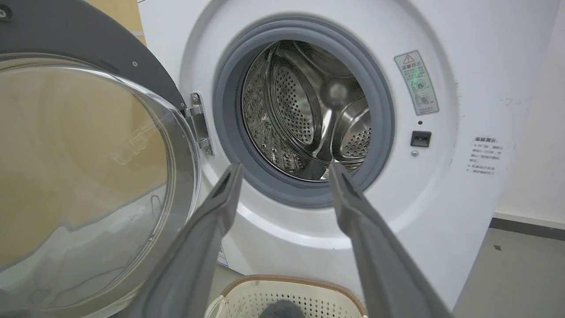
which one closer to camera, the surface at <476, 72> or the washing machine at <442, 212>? surface at <476, 72>
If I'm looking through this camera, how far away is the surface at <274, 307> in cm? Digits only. 47.3
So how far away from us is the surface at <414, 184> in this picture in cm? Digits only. 31.5
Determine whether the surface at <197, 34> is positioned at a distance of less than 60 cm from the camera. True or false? true
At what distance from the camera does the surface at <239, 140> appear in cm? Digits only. 49.3
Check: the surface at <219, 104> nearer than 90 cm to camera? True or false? true
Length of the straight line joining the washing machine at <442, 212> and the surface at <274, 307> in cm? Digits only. 39.2
